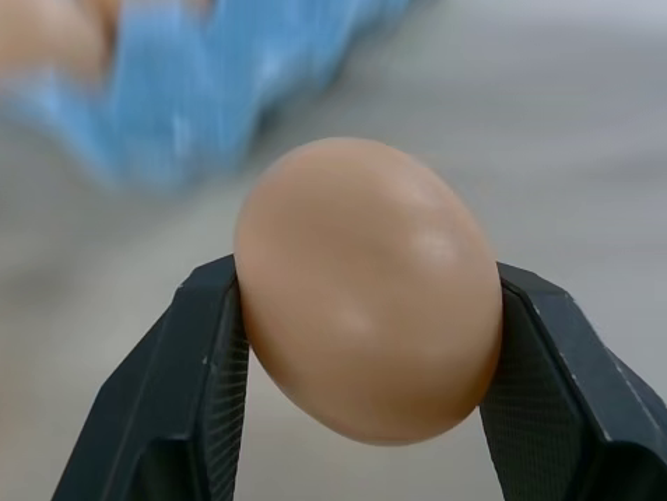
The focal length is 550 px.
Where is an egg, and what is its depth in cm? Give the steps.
Pixel: (367, 263)
Endpoints: (348, 139), (392, 444)
Apparent size = √((392 − 348)² + (444 − 139)²) = 308 px
Actual size ≈ 4.6 cm
Depth = focal length × actual size / apparent size = 550 × 4.6 / 308 = 8.2 cm
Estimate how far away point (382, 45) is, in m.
0.209
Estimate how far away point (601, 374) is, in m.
0.064
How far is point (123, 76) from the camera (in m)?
0.162
